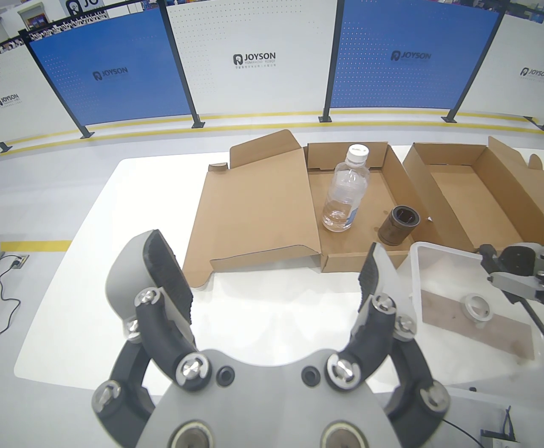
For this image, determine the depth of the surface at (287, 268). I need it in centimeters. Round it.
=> 40 cm
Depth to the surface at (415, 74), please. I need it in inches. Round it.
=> 75 in
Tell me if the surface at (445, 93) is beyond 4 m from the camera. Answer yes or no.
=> no
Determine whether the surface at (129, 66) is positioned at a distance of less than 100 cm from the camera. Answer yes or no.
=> no
